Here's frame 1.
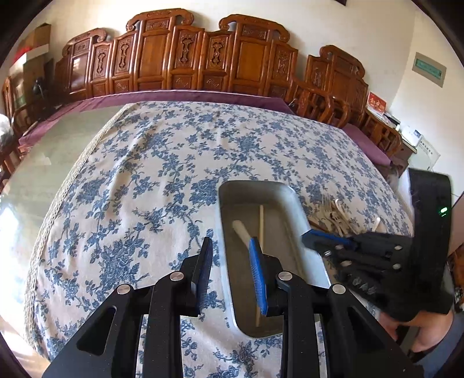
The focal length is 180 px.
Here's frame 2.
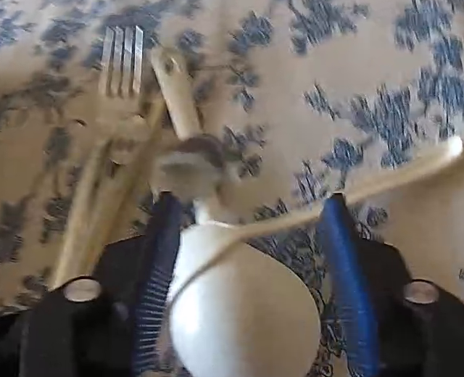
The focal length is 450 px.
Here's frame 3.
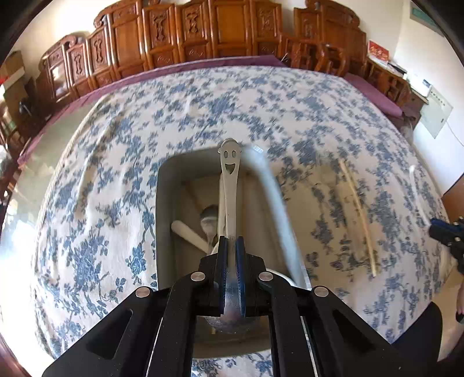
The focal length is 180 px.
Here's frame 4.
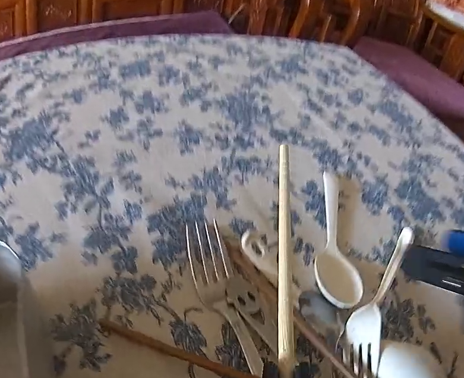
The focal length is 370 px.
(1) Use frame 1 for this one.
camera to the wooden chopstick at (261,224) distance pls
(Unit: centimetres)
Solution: 27.9 cm
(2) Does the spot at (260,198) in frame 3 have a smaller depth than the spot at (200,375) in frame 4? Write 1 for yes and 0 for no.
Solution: 0
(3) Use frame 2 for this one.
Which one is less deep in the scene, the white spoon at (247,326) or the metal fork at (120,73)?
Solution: the white spoon
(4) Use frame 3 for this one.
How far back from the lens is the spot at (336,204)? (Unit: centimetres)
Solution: 22.2 cm
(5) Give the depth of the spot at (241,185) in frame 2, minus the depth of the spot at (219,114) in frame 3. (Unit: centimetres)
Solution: -13.1 cm
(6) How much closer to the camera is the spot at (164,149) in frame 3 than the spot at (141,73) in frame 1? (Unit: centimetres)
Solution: 65.5 cm
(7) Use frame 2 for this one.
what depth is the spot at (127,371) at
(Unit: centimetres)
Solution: 7.0 cm
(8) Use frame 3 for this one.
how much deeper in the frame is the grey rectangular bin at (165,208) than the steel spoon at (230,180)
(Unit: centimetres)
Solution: 6.4 cm
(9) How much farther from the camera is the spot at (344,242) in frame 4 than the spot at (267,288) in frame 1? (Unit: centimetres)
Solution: 19.1 cm
